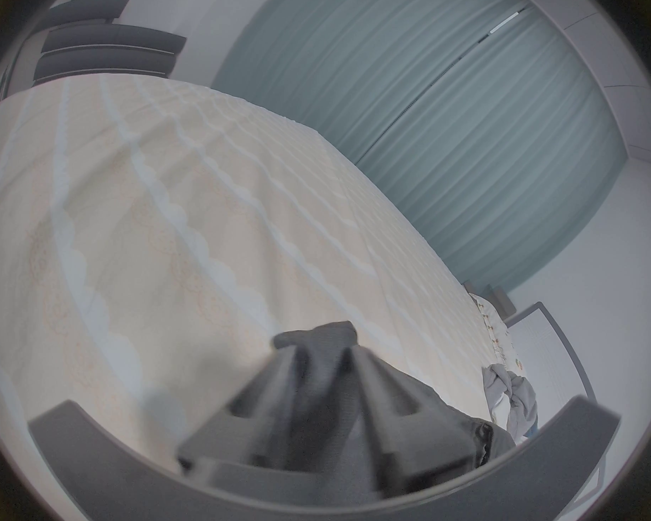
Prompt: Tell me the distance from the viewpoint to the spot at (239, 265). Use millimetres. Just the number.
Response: 120

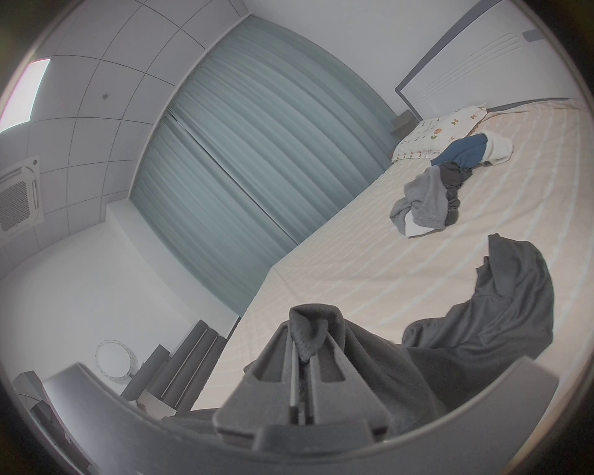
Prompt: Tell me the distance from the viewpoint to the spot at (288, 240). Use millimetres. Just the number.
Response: 1789

